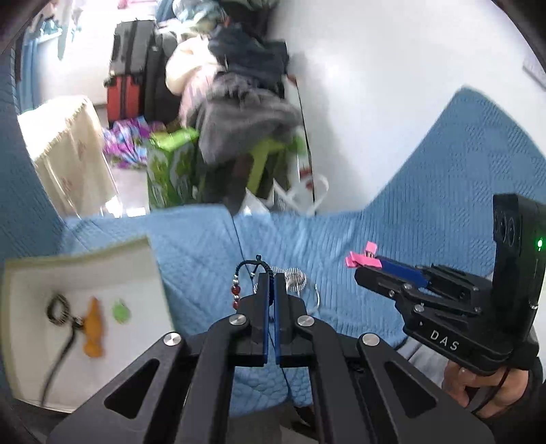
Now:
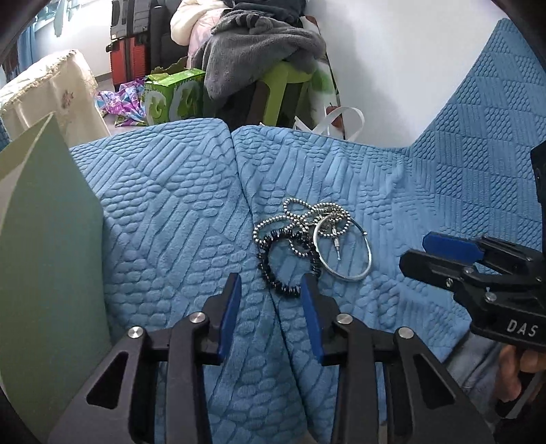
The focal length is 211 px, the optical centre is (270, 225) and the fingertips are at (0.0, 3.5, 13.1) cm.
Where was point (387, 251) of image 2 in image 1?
[331, 296]
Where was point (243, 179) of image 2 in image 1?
[244, 257]
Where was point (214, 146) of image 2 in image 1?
[224, 232]
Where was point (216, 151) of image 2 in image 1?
[226, 236]
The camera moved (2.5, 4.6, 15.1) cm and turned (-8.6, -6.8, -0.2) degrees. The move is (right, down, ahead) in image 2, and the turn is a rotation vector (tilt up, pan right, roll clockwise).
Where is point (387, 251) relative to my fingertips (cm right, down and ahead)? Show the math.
Match in image 1: (331, 296)
Lens distortion: too large to triangulate
Depth by eye ≈ 20.0 cm
Right of the camera ≈ 12.6 cm
Down from the camera ≈ 2.8 cm
Offset = (right, down, depth) − fingertips = (12.6, 2.8, 20.0) − (0.0, 3.5, 13.1) = (12.6, -0.7, 6.9) cm
Between the fingers? no
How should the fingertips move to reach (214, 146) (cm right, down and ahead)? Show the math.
Match in image 1: (224, 232)
Lens distortion: too large to triangulate
Depth by eye ≈ 20.6 cm
Right of the camera ≈ -5.9 cm
Down from the camera ≈ -8.4 cm
Offset = (right, down, depth) − fingertips = (-5.9, -8.4, 20.6) − (0.0, 3.5, 13.1) = (-5.9, -11.9, 7.5) cm
Between the fingers? no
